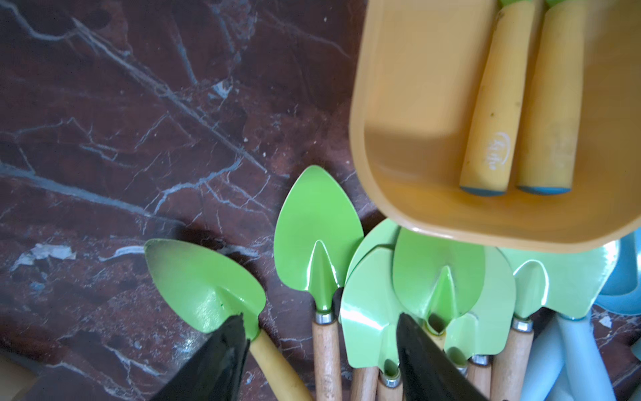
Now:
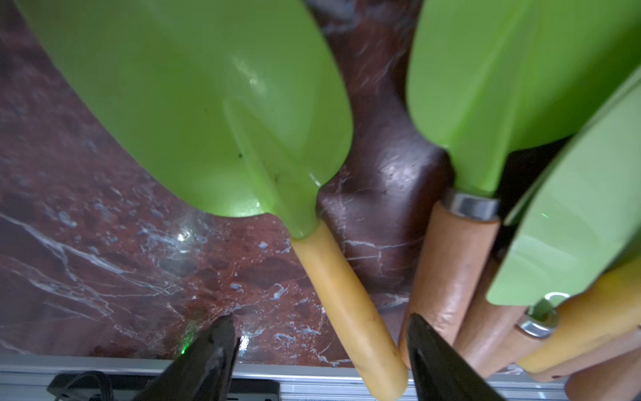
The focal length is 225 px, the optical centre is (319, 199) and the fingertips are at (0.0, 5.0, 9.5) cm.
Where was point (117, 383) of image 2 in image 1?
out of view
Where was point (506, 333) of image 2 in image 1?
[375, 386]
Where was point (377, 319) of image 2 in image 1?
[299, 386]
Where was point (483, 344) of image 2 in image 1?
[361, 395]
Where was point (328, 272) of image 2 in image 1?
[265, 358]
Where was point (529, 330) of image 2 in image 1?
[387, 383]
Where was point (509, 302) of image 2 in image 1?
[362, 365]
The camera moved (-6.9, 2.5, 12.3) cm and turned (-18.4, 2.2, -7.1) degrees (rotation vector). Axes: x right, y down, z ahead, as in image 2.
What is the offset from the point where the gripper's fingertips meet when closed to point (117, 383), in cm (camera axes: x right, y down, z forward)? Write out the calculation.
Match in image 1: out of view, so can't triangulate
Depth by eye ≈ 19.4 cm
Right of the camera ≈ -17.5 cm
Down from the camera ≈ 14.9 cm
From the fingertips = (right, down, depth) - fingertips = (-17.5, 14.9, 19.4) - (0.0, 5.0, 9.5) = (-17.5, 9.9, 9.9) cm
Would closing now pinch that exact spot? no
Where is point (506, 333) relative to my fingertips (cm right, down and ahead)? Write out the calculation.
Match in image 1: (375, 386)
Lens distortion: small
Without the rotation = (375, 386) rotated by (18.4, -2.2, 7.1) degrees = (342, 290)
Parallax in x = 342 - 506 = -164 px
Pixels from centre = 342 - 319 = 23 px
Depth = (focal length * move right - pixels from centre * move ahead) / parallax = (225 * (-6.9) - 23 * 12.3) / (-164) = (-1552.5 - 282.9) / (-164) = -1835.4 / (-164) = 11.2 cm
Right of the camera ≈ 9.4 cm
Down from the camera ≈ 6.3 cm
From the fingertips = (right, down, depth) - fingertips = (9.4, 6.3, 11.2) - (0.0, 5.0, 9.5) = (9.4, 1.3, 1.7) cm
Would closing now pinch that exact spot? no
